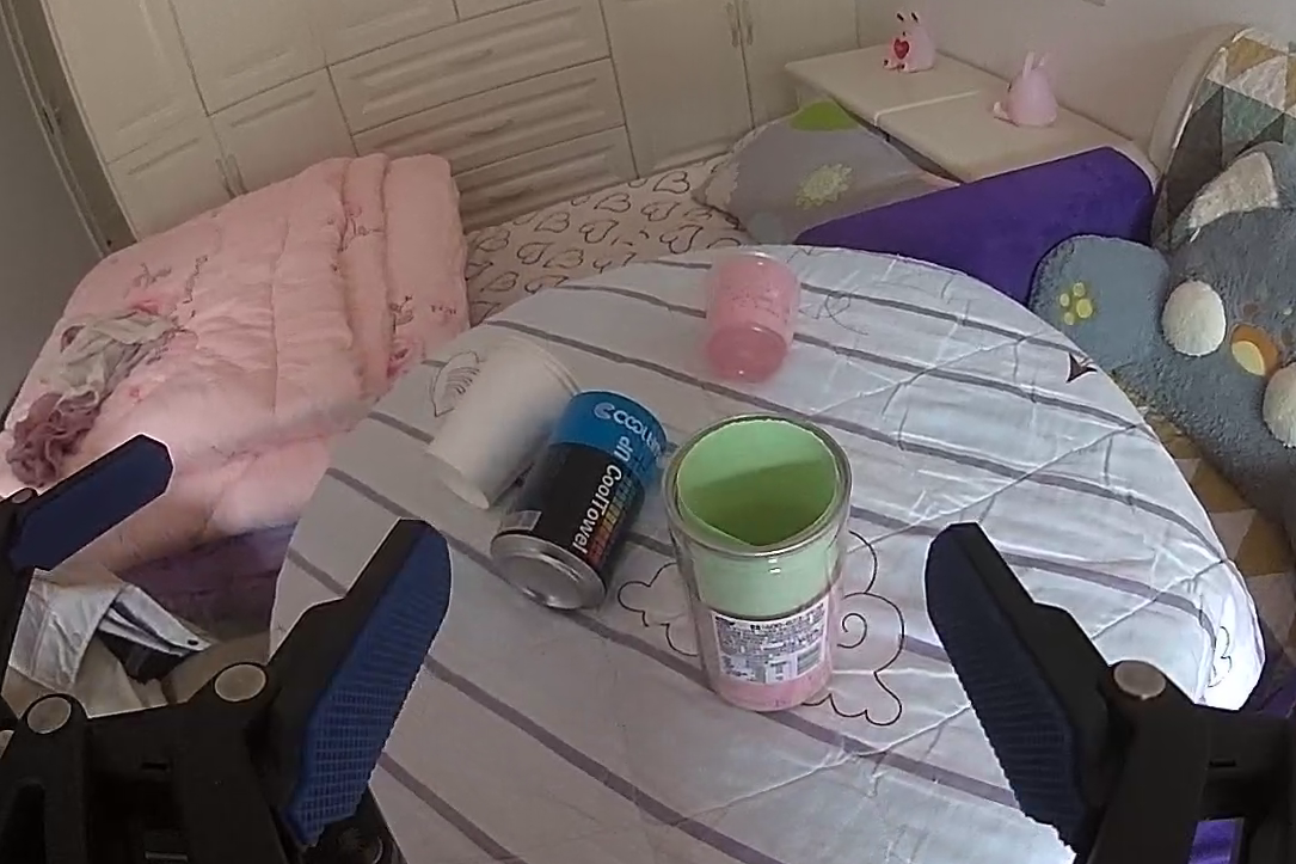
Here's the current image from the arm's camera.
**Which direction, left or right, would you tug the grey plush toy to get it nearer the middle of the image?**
Left.

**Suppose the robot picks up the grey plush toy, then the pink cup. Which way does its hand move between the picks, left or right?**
Left.

